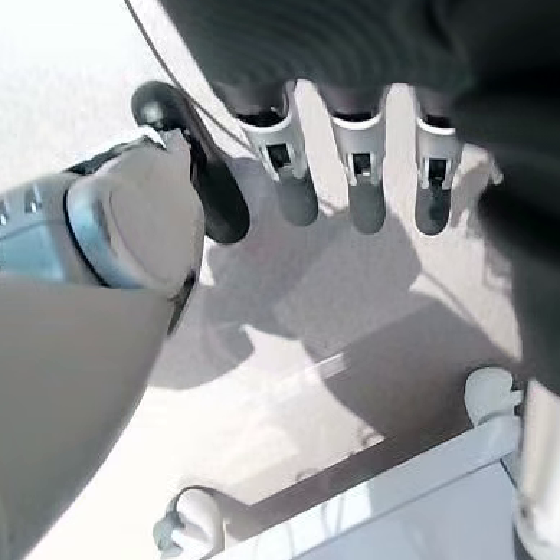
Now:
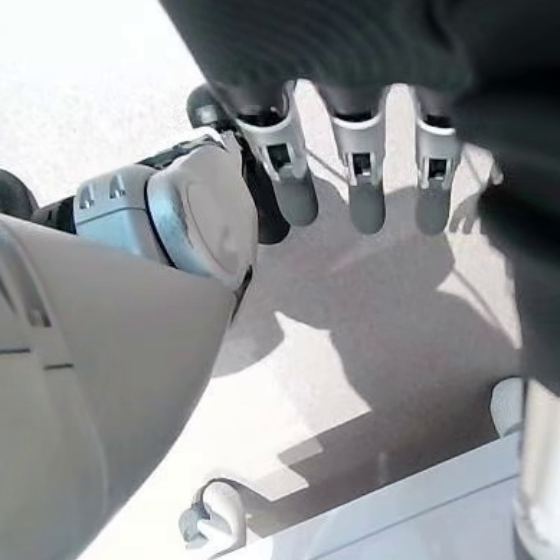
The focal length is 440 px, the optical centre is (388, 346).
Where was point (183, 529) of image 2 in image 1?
[157, 539]
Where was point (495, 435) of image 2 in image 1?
[470, 425]
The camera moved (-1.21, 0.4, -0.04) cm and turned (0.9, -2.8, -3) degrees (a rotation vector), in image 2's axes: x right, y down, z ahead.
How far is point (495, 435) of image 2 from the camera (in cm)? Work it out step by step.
Same point in image 1: (470, 425)
Lens distortion: small
Corrected for the turn = (470, 425) rotated by (-0.9, 2.8, 3) degrees = (488, 438)
Disparity in x = 488 - 495 = -7 px, too small to triangulate
Depth by eye ≈ 78.6 cm
